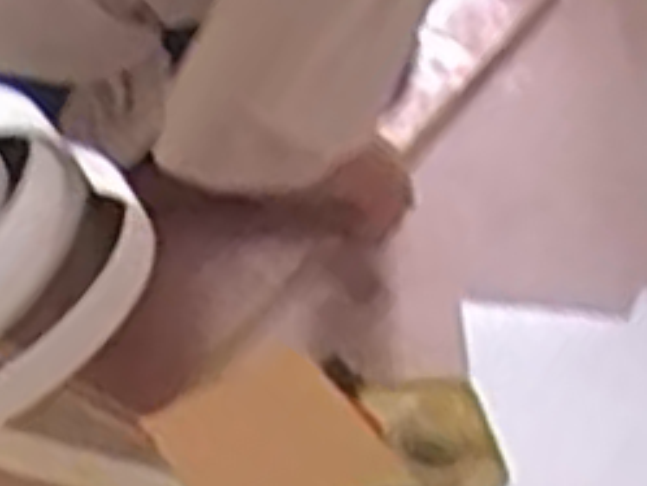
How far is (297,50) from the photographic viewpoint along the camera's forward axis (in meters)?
1.050

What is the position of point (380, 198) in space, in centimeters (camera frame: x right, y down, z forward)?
(4.8, -3.8, 135.7)

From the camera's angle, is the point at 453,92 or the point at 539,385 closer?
the point at 539,385

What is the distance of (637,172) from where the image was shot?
1555 mm

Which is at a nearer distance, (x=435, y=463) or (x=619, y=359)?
(x=435, y=463)

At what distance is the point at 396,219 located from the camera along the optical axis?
1.368 metres

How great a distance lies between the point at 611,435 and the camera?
134.6 cm

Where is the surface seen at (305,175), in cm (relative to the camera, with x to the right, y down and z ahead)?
(-1.2, -4.5, 105.5)

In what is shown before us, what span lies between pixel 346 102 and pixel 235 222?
328 millimetres

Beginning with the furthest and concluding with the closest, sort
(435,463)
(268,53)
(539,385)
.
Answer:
(539,385) → (268,53) → (435,463)

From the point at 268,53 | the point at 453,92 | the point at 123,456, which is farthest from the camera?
the point at 453,92

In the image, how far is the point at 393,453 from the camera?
0.928 m

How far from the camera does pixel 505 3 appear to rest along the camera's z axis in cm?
174.4

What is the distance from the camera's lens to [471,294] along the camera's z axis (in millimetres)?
1408

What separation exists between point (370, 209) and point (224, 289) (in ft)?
0.482

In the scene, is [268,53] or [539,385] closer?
[268,53]

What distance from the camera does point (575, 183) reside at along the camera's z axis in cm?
151.2

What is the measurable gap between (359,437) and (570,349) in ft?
1.626

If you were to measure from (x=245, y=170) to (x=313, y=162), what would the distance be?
4.7 centimetres

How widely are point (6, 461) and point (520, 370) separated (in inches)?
17.67

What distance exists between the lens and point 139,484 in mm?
1193

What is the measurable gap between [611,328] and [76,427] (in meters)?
0.469

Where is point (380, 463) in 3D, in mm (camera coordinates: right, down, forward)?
(32, 126, 922)
